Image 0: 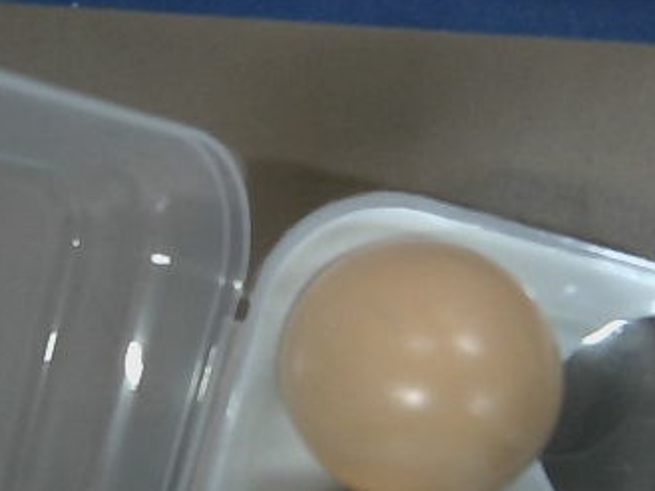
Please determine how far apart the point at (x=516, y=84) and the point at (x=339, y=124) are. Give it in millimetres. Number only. 35
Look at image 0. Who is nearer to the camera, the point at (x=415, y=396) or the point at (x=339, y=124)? point at (x=415, y=396)
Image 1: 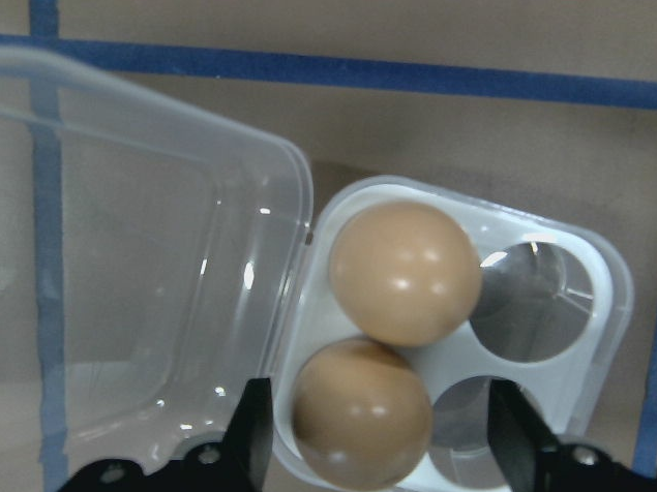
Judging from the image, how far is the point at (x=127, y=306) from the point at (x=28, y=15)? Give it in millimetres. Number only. 109
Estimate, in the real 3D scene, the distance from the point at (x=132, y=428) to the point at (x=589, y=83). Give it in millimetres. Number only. 218
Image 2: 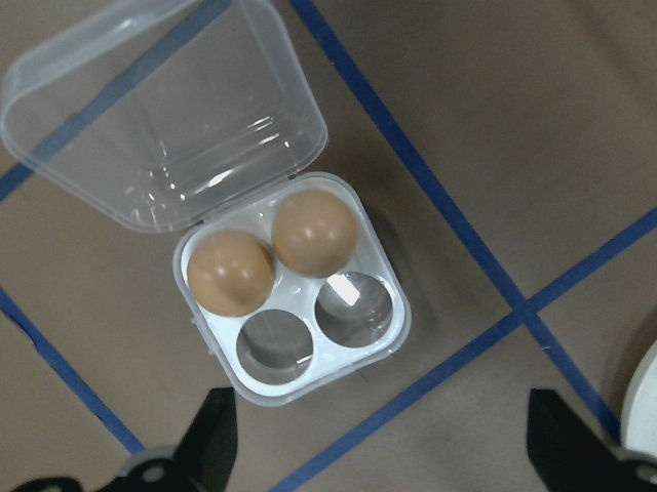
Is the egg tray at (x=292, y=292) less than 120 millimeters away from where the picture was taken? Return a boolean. False
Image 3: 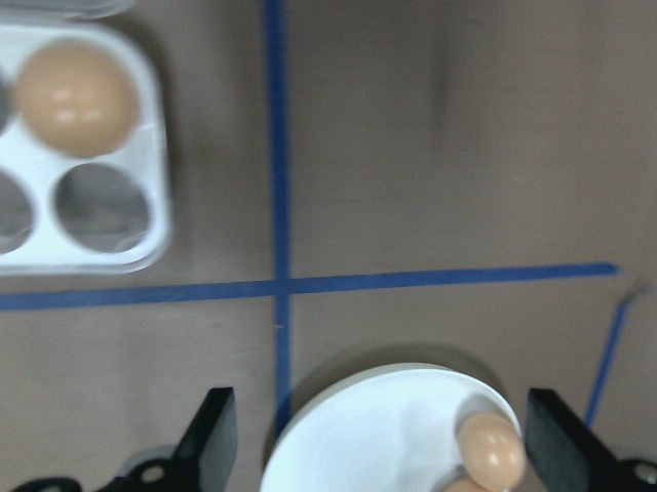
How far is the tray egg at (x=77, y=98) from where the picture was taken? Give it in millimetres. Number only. 173
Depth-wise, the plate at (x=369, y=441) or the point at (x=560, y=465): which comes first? point at (x=560, y=465)
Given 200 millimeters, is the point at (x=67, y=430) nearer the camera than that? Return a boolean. False
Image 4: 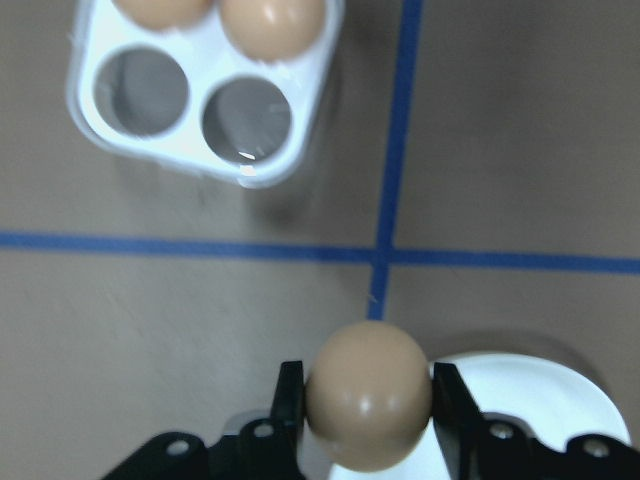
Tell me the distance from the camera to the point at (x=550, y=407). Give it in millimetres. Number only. 280
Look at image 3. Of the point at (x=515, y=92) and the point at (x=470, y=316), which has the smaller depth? point at (x=515, y=92)
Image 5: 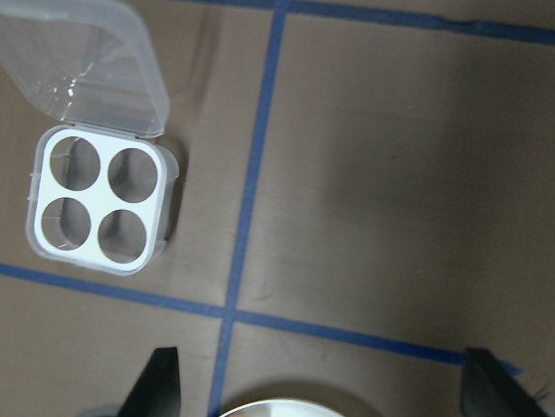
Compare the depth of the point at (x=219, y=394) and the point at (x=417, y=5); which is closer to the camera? point at (x=417, y=5)
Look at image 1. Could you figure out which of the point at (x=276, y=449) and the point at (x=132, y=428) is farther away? point at (x=132, y=428)
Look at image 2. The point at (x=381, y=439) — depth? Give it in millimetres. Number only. 291
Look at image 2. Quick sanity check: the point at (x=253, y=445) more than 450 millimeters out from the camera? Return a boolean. False
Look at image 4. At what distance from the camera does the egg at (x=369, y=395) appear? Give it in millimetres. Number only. 129
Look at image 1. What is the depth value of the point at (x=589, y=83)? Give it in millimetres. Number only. 174
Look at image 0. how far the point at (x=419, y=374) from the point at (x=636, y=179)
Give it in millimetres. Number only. 85
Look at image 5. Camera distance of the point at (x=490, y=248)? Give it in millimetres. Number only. 336
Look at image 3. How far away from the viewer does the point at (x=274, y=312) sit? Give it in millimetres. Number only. 275
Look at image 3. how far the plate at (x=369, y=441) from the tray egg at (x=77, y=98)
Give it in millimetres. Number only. 266
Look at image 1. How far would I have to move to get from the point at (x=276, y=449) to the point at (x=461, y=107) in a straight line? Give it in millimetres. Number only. 135
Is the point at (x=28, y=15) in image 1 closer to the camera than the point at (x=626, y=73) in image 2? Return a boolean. True
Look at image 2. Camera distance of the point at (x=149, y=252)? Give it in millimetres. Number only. 274
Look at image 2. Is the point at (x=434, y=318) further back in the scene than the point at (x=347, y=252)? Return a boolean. True
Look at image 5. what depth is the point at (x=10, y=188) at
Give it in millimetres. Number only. 383
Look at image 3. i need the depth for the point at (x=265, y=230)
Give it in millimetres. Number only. 256
